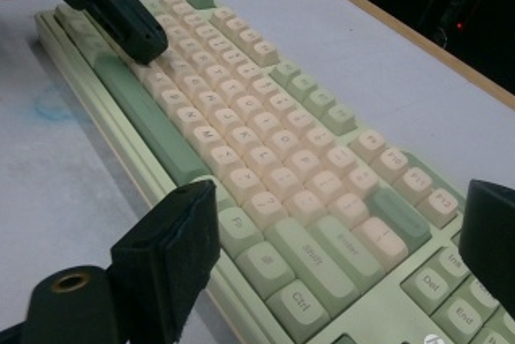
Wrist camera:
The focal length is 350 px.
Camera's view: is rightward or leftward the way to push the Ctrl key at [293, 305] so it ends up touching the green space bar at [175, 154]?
leftward
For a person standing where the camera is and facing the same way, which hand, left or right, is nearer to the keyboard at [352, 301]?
right
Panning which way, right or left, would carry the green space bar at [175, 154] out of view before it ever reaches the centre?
right
